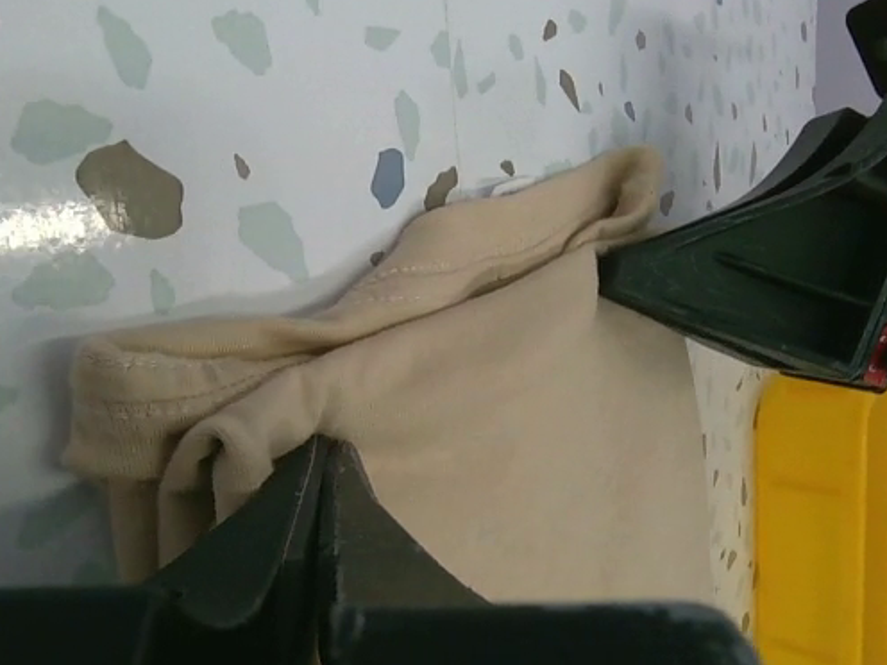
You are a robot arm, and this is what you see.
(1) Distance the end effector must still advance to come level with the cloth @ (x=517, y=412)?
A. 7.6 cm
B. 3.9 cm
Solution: B
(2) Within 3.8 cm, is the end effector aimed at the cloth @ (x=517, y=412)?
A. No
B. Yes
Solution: A
